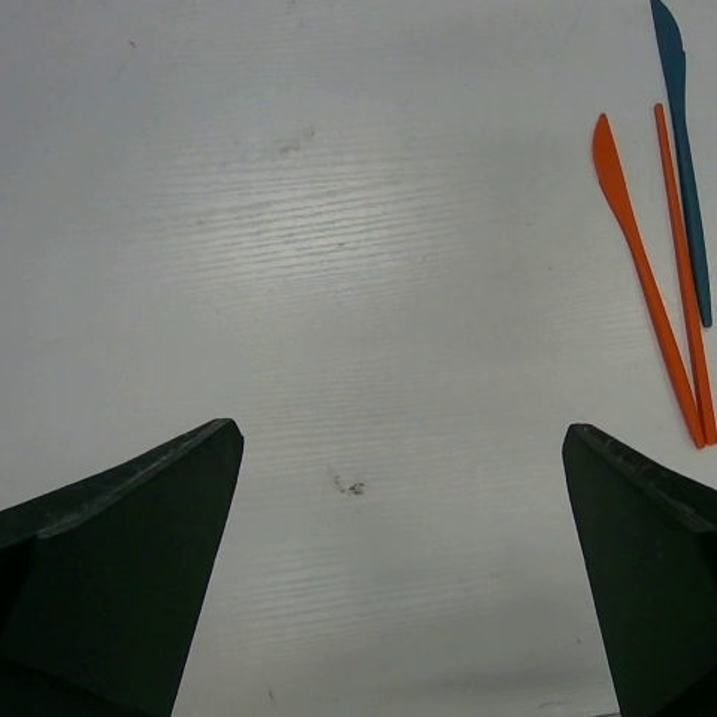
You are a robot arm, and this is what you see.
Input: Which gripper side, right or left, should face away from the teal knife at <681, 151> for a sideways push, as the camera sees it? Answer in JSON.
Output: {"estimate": "left"}
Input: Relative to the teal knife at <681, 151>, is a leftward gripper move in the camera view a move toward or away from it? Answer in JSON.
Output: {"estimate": "away from"}
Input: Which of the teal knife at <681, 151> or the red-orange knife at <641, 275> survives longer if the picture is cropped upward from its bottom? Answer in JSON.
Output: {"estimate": "the teal knife"}
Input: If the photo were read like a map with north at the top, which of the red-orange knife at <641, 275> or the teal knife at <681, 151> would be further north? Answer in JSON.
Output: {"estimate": "the teal knife"}
